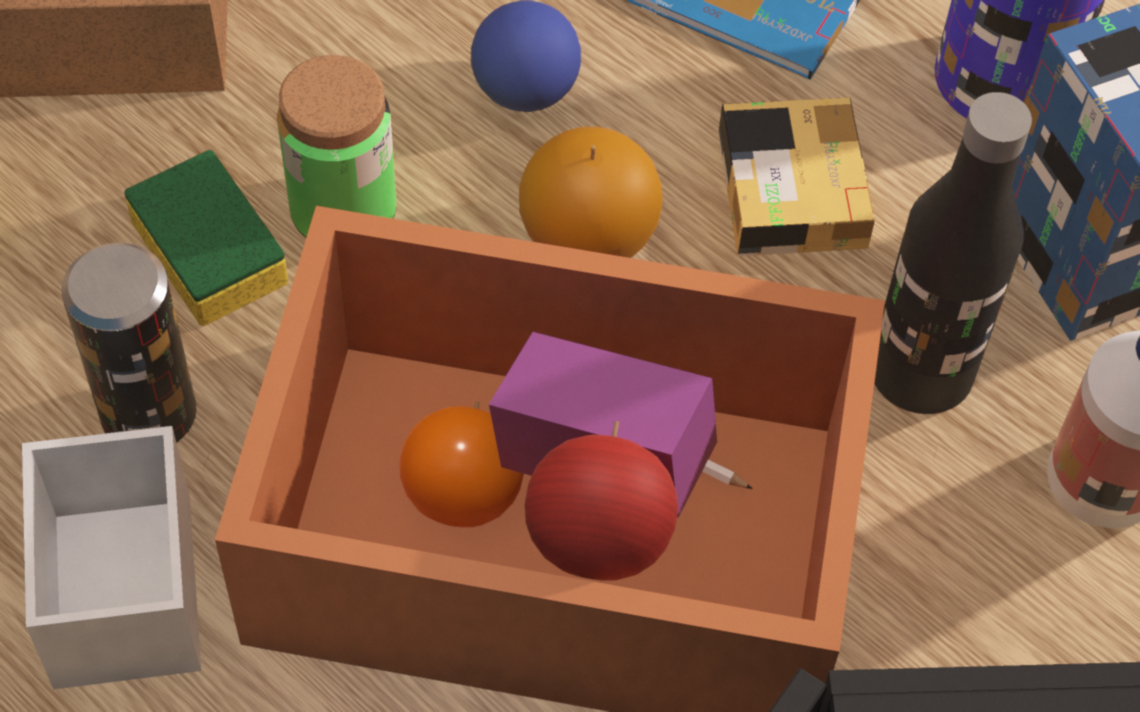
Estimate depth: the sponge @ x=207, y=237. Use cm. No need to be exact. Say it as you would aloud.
one hundred twenty-four centimetres
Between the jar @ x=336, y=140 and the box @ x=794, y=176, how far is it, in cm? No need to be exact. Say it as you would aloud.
twenty-seven centimetres
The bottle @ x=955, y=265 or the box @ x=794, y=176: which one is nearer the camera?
the bottle
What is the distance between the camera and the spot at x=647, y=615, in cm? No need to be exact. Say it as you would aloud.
one hundred three centimetres
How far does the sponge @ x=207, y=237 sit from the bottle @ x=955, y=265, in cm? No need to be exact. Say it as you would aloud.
forty-two centimetres
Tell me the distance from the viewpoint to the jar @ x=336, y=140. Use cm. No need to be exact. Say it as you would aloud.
one hundred nineteen centimetres
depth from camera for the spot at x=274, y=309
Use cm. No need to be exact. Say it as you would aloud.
one hundred twenty-six centimetres
